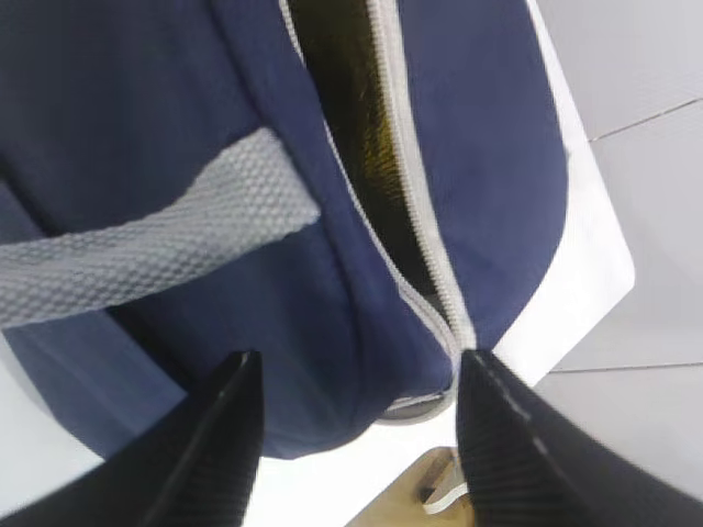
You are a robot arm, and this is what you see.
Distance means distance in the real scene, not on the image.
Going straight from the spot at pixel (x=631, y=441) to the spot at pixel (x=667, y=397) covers 9 centimeters.
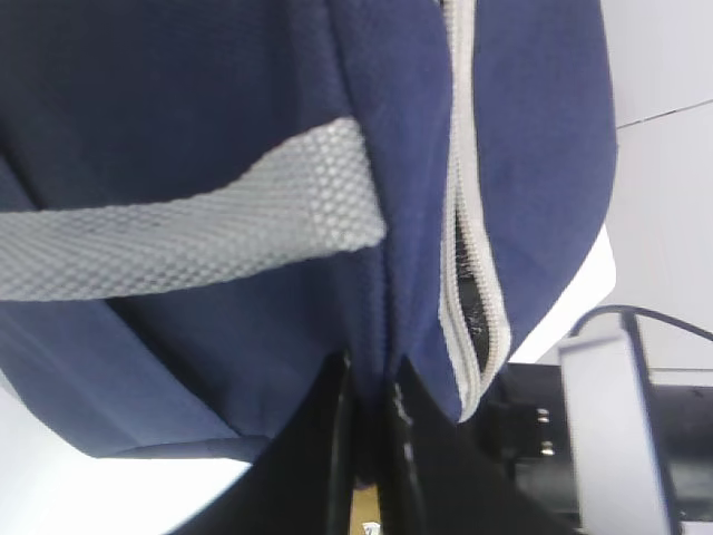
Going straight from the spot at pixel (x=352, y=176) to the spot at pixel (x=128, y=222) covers 4 centimeters.
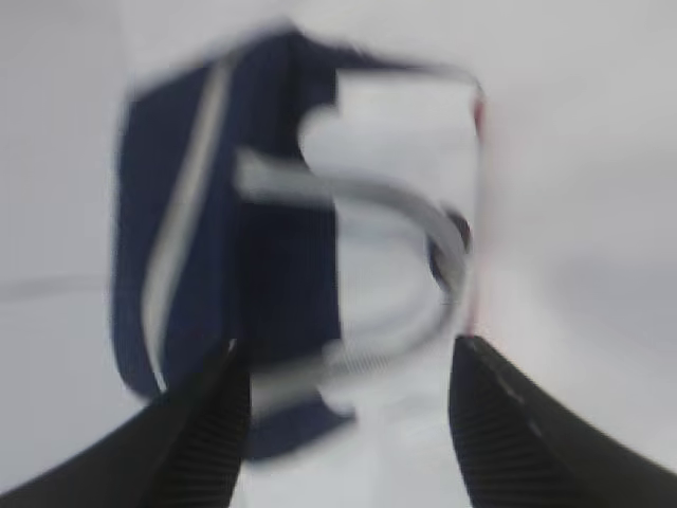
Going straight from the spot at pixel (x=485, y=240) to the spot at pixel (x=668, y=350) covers 12 centimeters.
